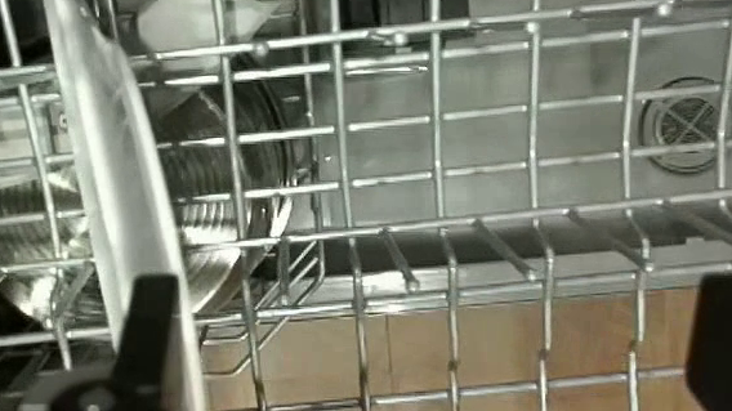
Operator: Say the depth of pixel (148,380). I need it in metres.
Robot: 0.122 metres
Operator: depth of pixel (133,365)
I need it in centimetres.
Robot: 12.4 centimetres
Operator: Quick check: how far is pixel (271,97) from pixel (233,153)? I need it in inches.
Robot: 1.5 inches
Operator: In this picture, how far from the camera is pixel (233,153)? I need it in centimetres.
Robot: 40.1 centimetres
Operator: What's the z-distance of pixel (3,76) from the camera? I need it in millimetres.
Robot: 367 millimetres
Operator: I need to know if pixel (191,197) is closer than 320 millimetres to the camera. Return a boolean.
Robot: false
